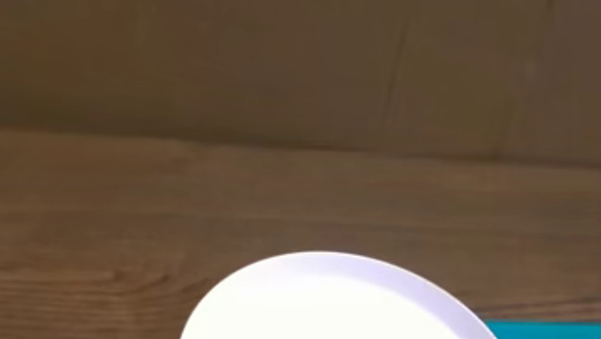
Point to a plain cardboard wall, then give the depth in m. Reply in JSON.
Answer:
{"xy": [227, 27], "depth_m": 0.562}

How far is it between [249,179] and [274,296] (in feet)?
0.711

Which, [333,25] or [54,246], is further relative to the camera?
[333,25]

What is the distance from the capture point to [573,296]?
0.425m

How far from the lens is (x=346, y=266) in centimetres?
35.3

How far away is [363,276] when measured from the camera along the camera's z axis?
0.351 metres

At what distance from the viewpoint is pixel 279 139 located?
62.5 centimetres

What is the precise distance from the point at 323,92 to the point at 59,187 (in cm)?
29.0

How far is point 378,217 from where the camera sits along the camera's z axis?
0.498m

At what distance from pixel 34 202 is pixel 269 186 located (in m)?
0.215

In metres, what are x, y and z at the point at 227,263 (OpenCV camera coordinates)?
(-0.056, 0.072, 0.409)

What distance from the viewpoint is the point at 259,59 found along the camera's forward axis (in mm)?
580

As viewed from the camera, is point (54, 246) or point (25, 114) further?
point (25, 114)

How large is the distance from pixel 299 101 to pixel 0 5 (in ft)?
1.052

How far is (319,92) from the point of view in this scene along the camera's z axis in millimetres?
602

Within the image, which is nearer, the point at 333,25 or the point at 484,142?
the point at 333,25

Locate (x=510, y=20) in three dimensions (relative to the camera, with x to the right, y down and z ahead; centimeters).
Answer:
(21.3, -15.1, 58.2)

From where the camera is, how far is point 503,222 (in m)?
0.518
